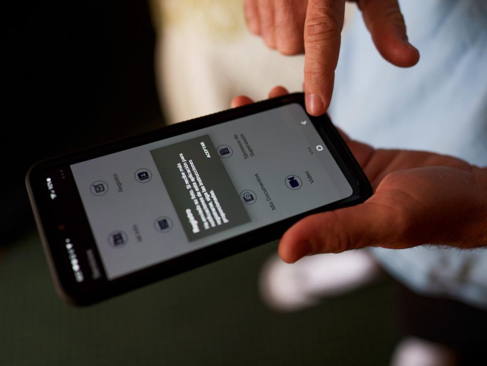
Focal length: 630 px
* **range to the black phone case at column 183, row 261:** 27cm
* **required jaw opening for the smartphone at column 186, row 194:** 6cm
